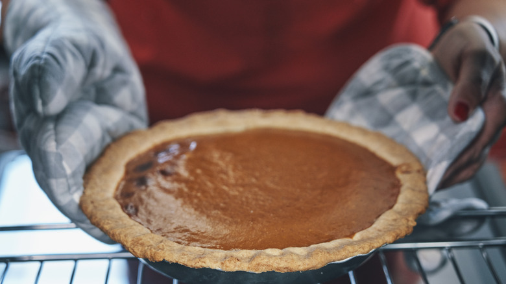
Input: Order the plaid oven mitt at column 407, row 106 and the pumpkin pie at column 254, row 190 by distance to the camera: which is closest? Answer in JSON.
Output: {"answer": "pumpkin pie"}
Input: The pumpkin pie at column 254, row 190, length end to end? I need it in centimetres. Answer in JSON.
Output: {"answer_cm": 25.1}
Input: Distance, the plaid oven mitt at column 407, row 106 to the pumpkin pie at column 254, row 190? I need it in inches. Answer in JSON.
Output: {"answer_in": 6.9}
